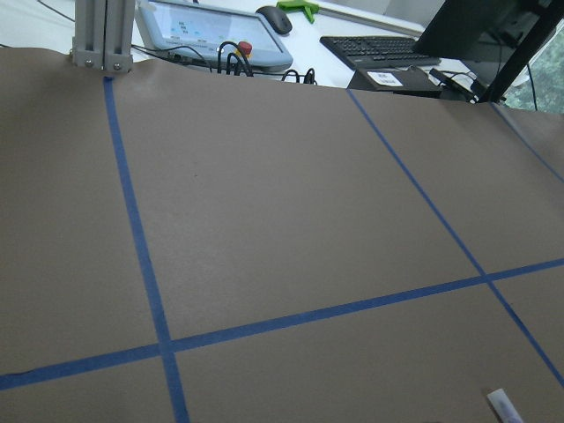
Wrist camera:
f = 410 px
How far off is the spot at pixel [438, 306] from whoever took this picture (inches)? The depth is 17.7 inches.
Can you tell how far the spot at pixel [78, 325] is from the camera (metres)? Depth: 0.307 metres.
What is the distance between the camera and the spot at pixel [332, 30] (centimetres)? I'd estimate 119.2 centimetres.
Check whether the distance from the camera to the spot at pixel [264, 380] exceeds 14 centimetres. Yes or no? Yes.
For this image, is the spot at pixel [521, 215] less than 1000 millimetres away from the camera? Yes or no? Yes.
